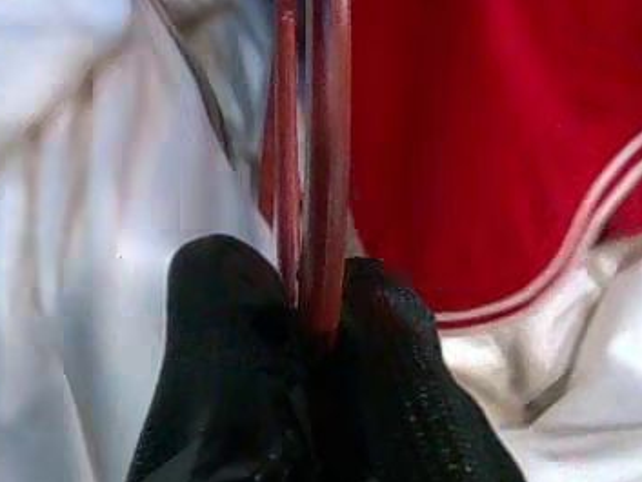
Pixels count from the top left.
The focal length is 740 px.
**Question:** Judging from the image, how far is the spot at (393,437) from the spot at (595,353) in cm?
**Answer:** Approx. 22.9 centimetres

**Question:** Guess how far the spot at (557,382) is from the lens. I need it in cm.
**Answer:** Approx. 26.1 centimetres

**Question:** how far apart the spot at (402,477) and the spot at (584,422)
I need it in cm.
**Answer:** Approx. 21.7 centimetres

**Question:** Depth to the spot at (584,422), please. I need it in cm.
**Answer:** Approx. 25.9 centimetres

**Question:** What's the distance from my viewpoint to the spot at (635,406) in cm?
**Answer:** Approx. 27.0 centimetres

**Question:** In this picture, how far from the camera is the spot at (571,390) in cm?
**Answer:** Approx. 26.3 centimetres

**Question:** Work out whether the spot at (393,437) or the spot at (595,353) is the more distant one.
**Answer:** The spot at (595,353)

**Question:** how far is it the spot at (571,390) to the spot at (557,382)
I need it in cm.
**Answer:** Approx. 0.6 centimetres

